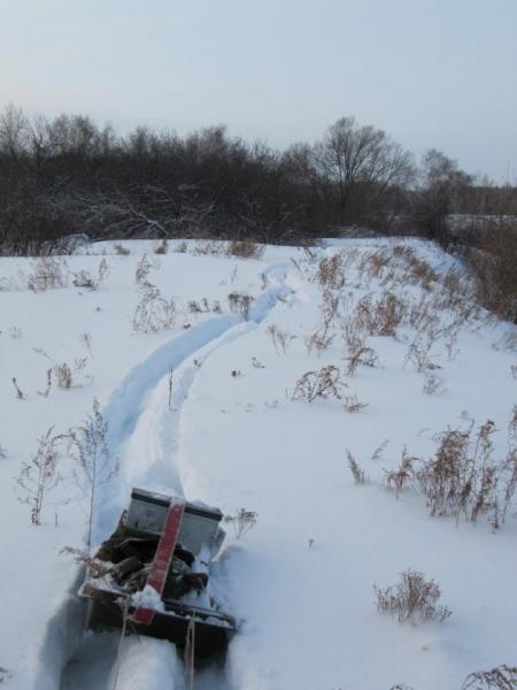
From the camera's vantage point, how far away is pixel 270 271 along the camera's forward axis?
10844 millimetres

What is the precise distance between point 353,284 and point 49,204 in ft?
34.5

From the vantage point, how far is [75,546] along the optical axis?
9.16 ft

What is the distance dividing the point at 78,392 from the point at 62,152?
24675 mm

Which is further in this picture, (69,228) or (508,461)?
(69,228)

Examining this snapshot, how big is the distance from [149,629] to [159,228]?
20148mm

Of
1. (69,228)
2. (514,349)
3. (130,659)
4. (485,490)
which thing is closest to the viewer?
(130,659)

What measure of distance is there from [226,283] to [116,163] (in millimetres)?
17575

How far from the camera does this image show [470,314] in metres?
10.2

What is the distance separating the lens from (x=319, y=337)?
652 centimetres

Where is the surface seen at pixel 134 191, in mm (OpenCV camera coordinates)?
(-4894, -6077, 23312)

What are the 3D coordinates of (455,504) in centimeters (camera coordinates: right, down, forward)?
(110, 89, 330)

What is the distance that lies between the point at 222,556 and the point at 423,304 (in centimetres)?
690

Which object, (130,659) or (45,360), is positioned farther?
(45,360)

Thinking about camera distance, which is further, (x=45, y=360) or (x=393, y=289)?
(x=393, y=289)

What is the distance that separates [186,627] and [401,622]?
88 centimetres

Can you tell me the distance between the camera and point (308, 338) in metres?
6.61

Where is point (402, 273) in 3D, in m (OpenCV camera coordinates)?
(2.84, -1.41, 11.57)

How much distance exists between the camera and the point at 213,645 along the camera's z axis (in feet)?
7.82

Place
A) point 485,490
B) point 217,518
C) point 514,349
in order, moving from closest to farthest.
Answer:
1. point 217,518
2. point 485,490
3. point 514,349

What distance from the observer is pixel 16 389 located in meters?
4.62

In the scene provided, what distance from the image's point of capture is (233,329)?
23.4 ft

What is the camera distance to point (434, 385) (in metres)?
5.40
